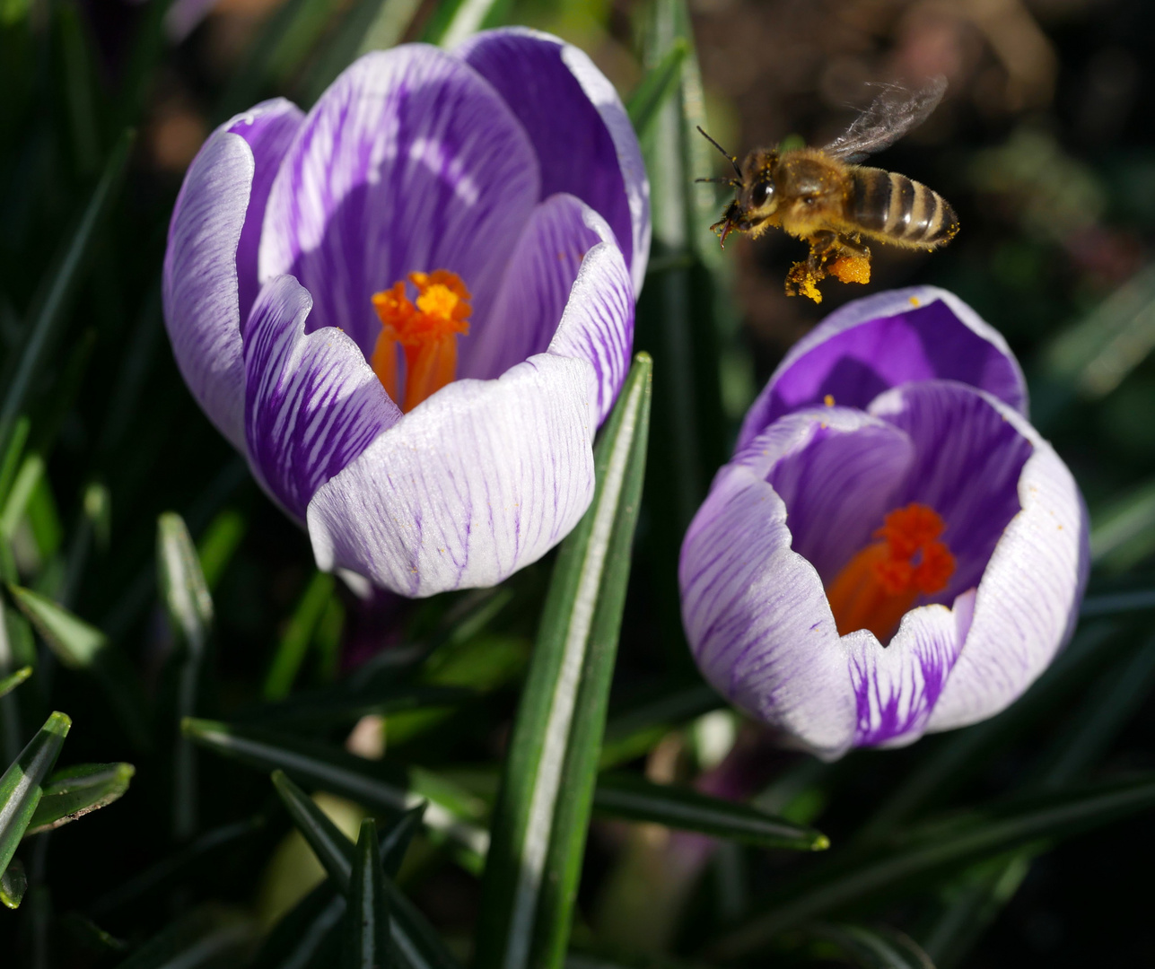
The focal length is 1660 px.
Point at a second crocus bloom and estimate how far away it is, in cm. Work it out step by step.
Pixel: (418, 301)
Edge pixels: (372, 579), (474, 39)
Span in pixels = √((474 - 372)² + (579 - 39)²) = 550 px
Real span ≈ 3.0 cm
Depth = focal length · real span / span in pixels = 1660 · 3.0 / 550 = 9.1 cm
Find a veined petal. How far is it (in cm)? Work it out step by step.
Pixel: (1022, 591)
Edge pixels: (981, 719), (1062, 462)
Span in pixels = √((1062 - 981)² + (719 - 462)²) = 269 px
Real span ≈ 1.4 cm
Depth = focal length · real span / span in pixels = 1660 · 1.4 / 269 = 8.6 cm
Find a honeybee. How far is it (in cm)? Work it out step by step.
Pixel: (841, 193)
Edge pixels: (721, 240), (945, 89)
Span in pixels = √((945 - 721)² + (240 - 89)²) = 270 px
Real span ≈ 1.5 cm
Depth = focal length · real span / span in pixels = 1660 · 1.5 / 270 = 9.2 cm
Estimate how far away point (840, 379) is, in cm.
10.2
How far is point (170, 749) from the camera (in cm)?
9.7
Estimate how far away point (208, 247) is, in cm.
8.4
